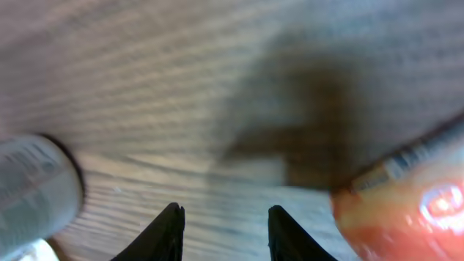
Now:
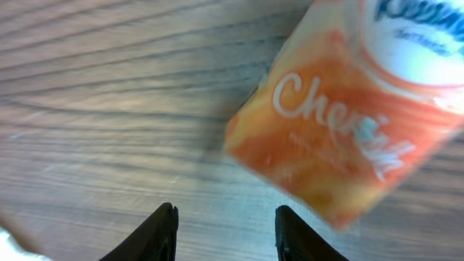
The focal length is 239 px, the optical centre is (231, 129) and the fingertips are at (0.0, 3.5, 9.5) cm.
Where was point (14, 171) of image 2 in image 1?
[110, 222]
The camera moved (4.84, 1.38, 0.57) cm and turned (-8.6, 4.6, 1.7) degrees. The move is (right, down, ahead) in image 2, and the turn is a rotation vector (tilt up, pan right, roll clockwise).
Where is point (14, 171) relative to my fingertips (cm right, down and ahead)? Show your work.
Same point in image 1: (110, 222)
Lens distortion: small
Without the rotation = (110, 222) rotated by (8.6, -4.6, -1.7) degrees = (94, 190)
Disparity in x = 94 − 14 = 80 px
Pixels from centre = 94 − 231 = -137 px
Depth = (focal length × move right − pixels from centre × move ahead) ÷ disparity = (239 × 4.84 − (-137) × 0.57) ÷ 80 = (1156.76 − (-78.09)) ÷ 80 = 1234.85 ÷ 80 = 15.4 cm
Right of the camera ≈ -14.2 cm
Down from the camera ≈ 2.7 cm
From the fingertips = (right, down, depth) − fingertips = (-14.2, 2.7, 15.4) − (0.0, 3.5, 9.5) = (-14.2, -0.8, 5.9) cm
Would closing now pinch that exact spot? no
